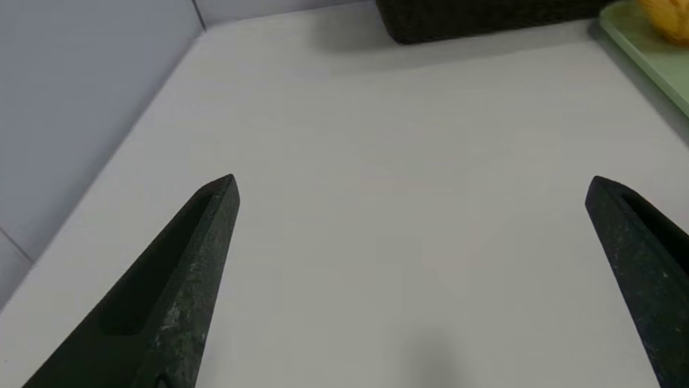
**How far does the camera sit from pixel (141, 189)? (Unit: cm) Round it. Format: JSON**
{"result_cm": 35}

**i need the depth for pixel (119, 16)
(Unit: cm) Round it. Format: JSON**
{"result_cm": 46}

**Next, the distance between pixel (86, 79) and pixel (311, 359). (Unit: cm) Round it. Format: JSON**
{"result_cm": 32}

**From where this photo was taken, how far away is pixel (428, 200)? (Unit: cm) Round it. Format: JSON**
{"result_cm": 28}

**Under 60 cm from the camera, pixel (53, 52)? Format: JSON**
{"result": true}

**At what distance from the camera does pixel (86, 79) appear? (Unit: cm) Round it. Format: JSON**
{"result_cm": 40}

